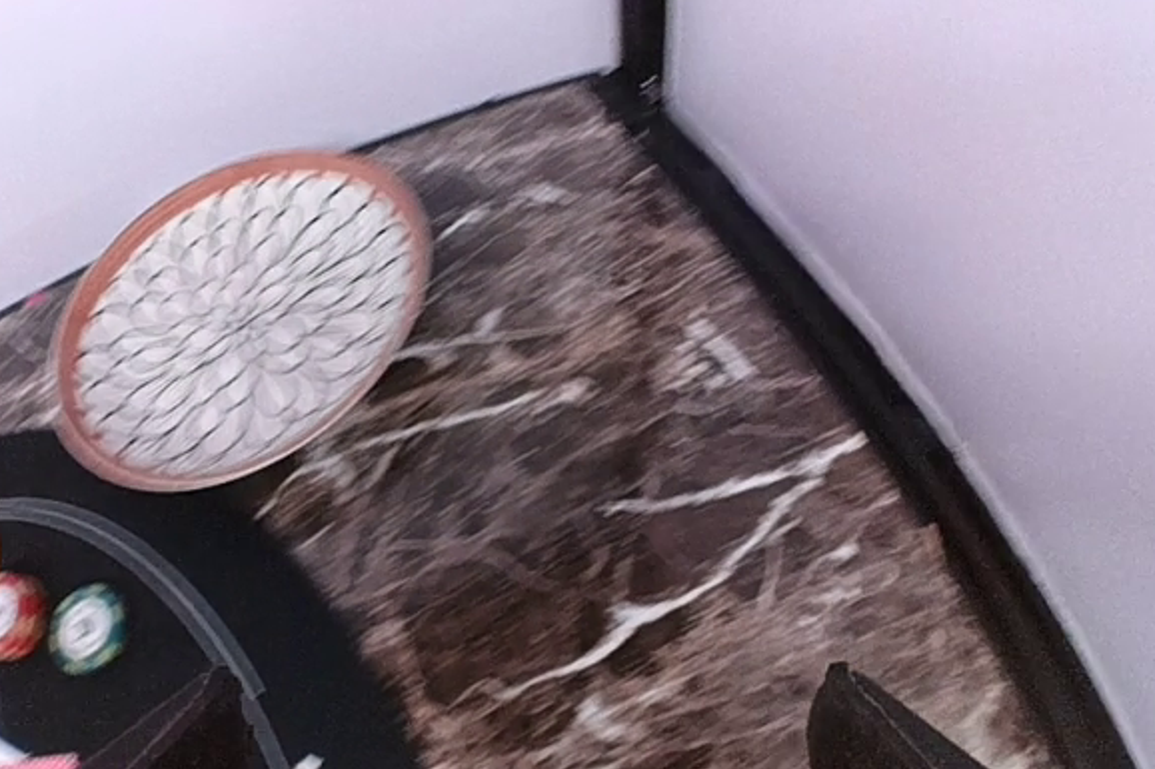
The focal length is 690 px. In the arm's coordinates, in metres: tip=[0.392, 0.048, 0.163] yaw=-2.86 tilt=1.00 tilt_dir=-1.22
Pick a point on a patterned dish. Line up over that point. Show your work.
Patterned dish: at (254, 302)
Going straight down, the gripper lands at: (578, 738)
Error right in the image ≈ -0.161 m
Error up in the image ≈ 0.205 m
Image right, in the arm's axes = (cos(yaw), sin(yaw)) = (cos(-2.86), sin(-2.86)) = (-0.961, -0.278)
Image up, in the arm's axes = (-sin(yaw), cos(yaw)) = (0.278, -0.961)
Move = error right × image right + error up × image up = -0.161 × (-0.961, -0.278) + 0.205 × (0.278, -0.961) = (0.212, -0.152) m
New position = tip + move = (0.392, 0.048) + (0.212, -0.152) = (0.604, -0.104) m
Distance to move = √(0.212² + (-0.152)²) = 0.261 m
Lined up to begin with (within 0.02 m)? 0.261 ≥ 0.02, so no
